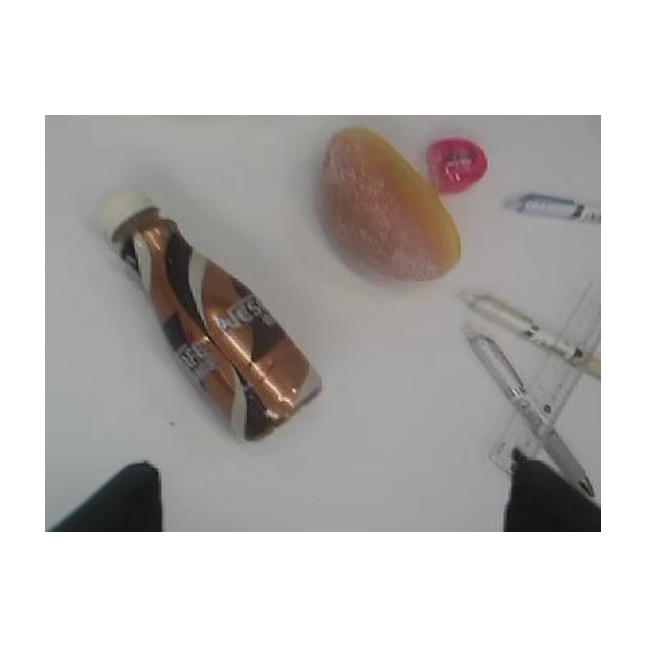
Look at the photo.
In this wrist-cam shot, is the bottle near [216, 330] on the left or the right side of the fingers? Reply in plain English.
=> Left!
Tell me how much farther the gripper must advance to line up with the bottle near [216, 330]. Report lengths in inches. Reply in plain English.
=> 9.9 inches along the approach axis.
